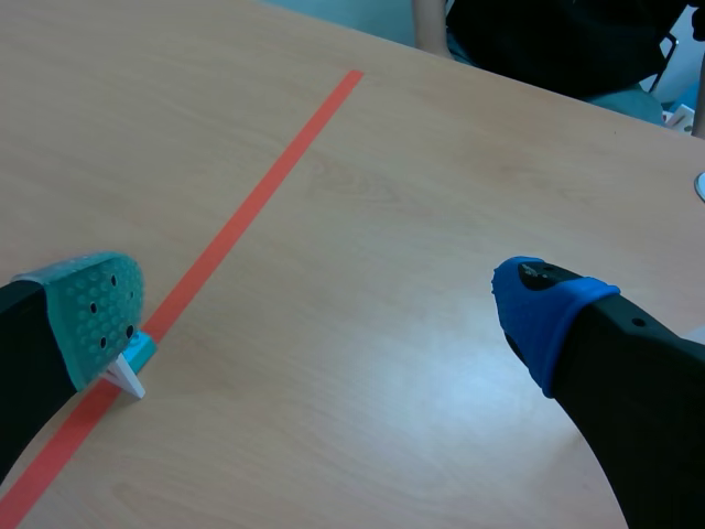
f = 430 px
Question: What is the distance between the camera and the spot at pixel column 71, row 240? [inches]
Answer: 15in

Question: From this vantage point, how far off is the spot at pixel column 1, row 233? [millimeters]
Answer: 391mm

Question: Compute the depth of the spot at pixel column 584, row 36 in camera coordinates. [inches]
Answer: 28in

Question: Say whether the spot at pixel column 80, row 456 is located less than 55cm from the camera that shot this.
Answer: Yes

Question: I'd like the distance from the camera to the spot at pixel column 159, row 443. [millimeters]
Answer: 308mm

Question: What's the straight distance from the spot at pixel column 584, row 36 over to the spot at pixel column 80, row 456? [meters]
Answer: 0.87m

